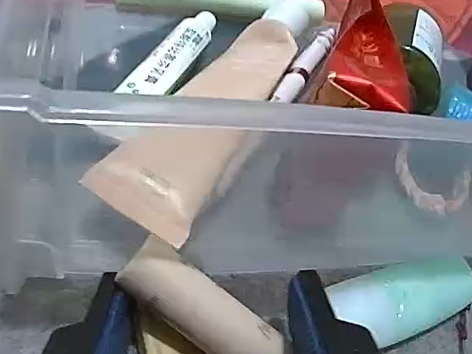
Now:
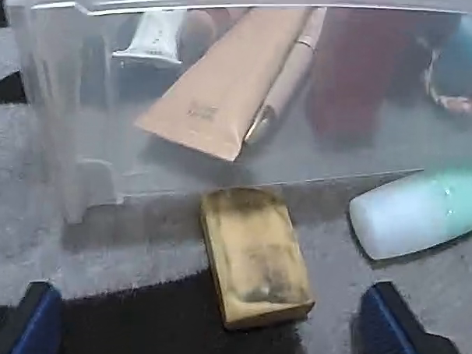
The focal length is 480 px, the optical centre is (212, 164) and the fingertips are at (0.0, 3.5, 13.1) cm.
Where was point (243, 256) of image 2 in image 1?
out of view
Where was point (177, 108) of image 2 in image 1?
[130, 180]
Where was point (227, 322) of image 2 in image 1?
out of view
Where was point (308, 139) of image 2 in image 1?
[265, 225]
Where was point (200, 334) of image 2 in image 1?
out of view
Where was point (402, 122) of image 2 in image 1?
[364, 216]
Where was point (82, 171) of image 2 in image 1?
[22, 249]
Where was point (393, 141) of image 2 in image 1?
[352, 233]
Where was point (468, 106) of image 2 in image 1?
[441, 206]
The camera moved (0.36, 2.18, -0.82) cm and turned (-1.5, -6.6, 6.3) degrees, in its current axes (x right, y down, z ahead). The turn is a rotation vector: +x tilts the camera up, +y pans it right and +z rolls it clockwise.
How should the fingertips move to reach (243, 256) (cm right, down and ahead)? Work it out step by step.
In image 1: out of view, so can't triangulate
Estimated depth: about 12.4 cm
Right of the camera = (x - centre x) * depth / focal length = (243 - 212) * 12.4 / 480 = 0.8 cm
Down from the camera = (y - centre y) * depth / focal length = (256 - 164) * 12.4 / 480 = 2.4 cm
Offset = (right, down, depth) - fingertips = (0.8, 2.4, 12.4) - (0.0, 3.5, 13.1) = (0.8, -1.1, -0.7) cm
If I closed now, would that point be between the fingertips? maybe
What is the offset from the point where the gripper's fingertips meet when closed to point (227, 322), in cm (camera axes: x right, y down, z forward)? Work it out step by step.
In image 1: out of view, so can't triangulate
Estimated depth: about 11.7 cm
Right of the camera: about 0.4 cm
Down from the camera: about 4.0 cm
Offset = (right, down, depth) - fingertips = (0.4, 4.0, 11.7) - (0.0, 3.5, 13.1) = (0.4, 0.5, -1.4) cm
If I closed now, would that point be between the fingertips? yes
